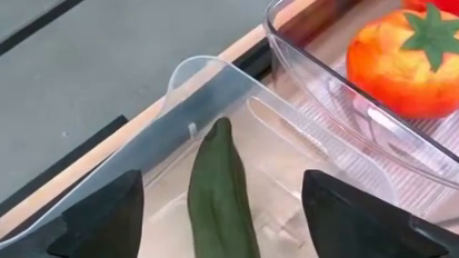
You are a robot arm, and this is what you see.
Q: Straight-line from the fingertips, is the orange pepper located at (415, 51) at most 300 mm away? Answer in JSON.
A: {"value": true}
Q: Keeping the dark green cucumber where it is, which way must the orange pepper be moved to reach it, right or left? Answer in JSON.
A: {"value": "left"}
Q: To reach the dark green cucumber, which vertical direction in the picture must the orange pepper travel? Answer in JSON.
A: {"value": "down"}
